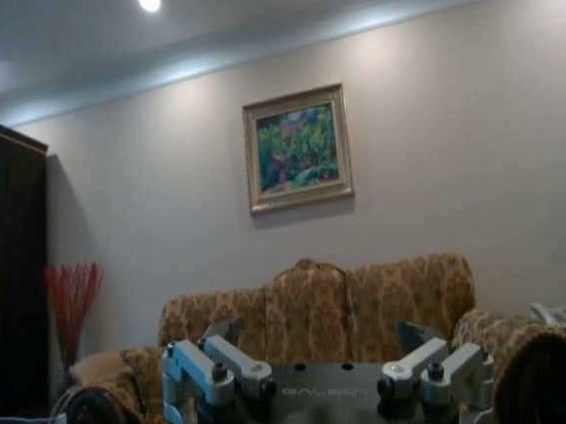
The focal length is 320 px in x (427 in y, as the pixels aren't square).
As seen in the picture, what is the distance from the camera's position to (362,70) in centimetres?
246.6

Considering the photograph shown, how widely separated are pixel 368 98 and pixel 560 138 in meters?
1.329

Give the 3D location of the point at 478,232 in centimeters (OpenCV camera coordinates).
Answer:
(135.5, 10.5, 215.8)

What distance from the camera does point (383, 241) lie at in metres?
2.283

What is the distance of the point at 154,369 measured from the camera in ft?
5.757

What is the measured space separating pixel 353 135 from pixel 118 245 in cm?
201.0

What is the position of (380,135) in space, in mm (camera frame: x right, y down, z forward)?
(724, -430, 2377)

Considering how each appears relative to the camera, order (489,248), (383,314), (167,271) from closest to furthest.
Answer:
(383,314)
(489,248)
(167,271)

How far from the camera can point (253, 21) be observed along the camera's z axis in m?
2.624

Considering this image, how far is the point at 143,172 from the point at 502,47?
2.877 meters

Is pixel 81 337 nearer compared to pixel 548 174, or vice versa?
pixel 548 174

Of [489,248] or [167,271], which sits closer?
[489,248]

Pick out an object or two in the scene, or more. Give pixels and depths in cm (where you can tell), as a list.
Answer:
- framed painting (298, 149): 247.7 cm
- wide spread (328, 359)

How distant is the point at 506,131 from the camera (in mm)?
2191

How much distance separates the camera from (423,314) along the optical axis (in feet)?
6.023

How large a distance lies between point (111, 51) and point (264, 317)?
2120 mm

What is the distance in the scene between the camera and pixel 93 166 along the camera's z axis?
9.433 ft

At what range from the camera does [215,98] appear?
8.859ft
